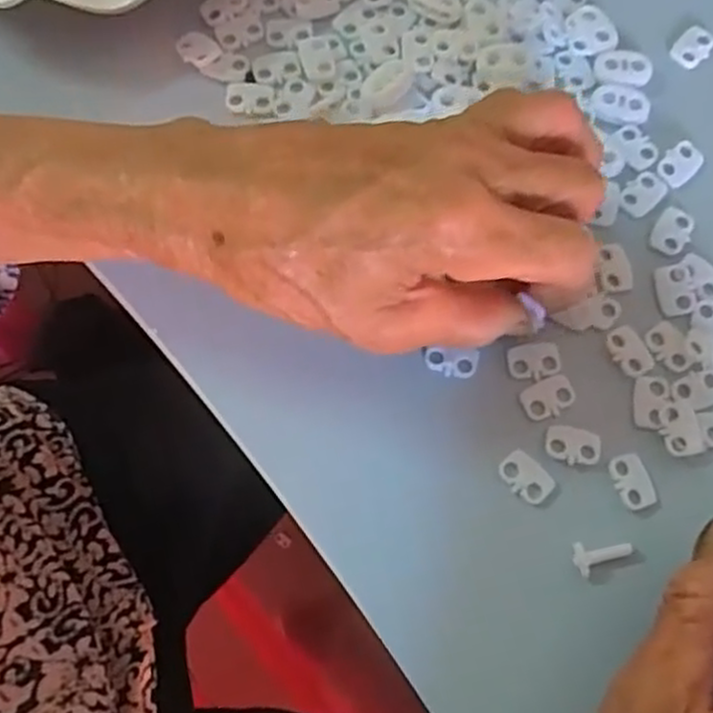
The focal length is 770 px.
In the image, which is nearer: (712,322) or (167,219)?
(167,219)

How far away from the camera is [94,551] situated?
1.279 feet

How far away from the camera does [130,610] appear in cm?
37.5

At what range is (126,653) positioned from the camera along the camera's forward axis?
1.215ft

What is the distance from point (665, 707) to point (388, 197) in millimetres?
148

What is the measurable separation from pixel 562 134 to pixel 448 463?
0.111m

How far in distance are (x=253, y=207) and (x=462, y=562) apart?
0.430ft

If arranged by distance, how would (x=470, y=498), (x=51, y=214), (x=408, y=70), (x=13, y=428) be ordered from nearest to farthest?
(x=51, y=214) → (x=470, y=498) → (x=408, y=70) → (x=13, y=428)

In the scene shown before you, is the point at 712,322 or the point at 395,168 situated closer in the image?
the point at 395,168

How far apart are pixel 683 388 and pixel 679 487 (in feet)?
0.111

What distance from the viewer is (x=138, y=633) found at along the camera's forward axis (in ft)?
1.223

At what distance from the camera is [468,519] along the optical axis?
0.832 ft

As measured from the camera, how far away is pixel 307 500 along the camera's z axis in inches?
10.33

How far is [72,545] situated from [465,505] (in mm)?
231

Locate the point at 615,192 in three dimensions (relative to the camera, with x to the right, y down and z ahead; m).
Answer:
(0.096, -0.060, 0.282)

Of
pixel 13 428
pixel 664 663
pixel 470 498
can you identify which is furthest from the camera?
pixel 13 428

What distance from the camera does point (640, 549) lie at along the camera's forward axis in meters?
0.244

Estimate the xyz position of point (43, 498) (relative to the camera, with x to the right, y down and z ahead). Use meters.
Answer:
(-0.160, 0.073, 0.398)

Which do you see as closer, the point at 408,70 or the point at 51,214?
the point at 51,214

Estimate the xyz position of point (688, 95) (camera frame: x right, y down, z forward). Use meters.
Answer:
(0.128, -0.100, 0.295)

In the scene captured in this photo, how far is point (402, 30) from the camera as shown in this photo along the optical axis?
0.992 feet

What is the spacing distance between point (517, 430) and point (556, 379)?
0.074 ft

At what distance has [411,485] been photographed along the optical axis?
25.9 cm
